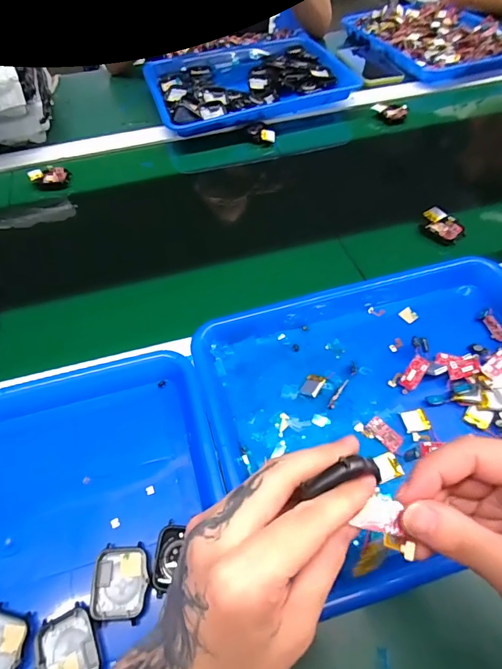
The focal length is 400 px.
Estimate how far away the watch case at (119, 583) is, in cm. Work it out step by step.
Endpoints: (119, 547), (119, 621)
Physical size ≈ 5.2 cm
Size in pixels = 621 − 547 = 74 px
Distance from the camera = focal length × physical size / size in pixels = 400 × 5.2 / 74 = 28.1 cm
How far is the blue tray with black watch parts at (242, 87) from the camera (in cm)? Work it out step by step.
Endpoints: (158, 114), (356, 75)
Physical size ≈ 35.0 cm
Size in pixels = √((356 − 158)² + (114 − 75)²) = 202 px
Distance from the camera = focal length × physical size / size in pixels = 400 × 35.0 / 202 = 69.3 cm
